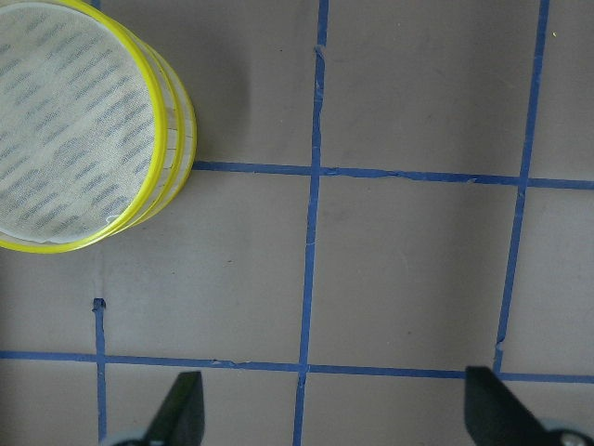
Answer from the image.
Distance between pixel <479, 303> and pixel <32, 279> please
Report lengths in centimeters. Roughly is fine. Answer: 53 cm
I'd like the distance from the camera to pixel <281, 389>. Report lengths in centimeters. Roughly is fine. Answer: 53 cm
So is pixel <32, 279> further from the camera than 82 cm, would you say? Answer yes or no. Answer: no
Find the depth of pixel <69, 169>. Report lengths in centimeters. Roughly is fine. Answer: 40 cm
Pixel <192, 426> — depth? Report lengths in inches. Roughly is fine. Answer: 5 in
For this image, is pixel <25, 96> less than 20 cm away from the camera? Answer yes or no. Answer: no
